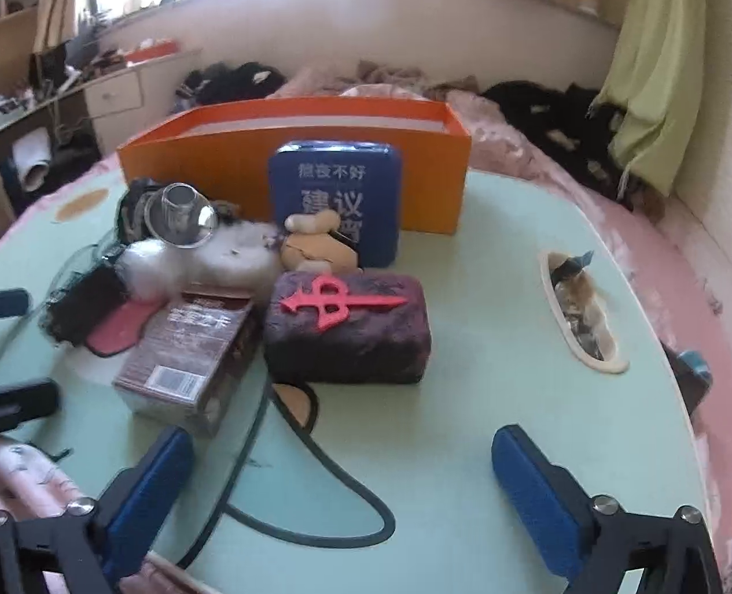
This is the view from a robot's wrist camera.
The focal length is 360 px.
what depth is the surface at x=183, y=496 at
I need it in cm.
about 9.4 cm
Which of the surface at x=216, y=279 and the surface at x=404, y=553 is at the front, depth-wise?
the surface at x=404, y=553
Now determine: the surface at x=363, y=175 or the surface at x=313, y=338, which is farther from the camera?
the surface at x=363, y=175
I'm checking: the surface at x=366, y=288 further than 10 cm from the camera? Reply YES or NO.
YES
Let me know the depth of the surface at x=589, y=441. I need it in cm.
about 11.7 cm
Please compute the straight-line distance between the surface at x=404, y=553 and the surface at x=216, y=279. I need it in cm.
about 13.4 cm
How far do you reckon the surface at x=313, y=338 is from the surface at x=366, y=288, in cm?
about 2.9 cm
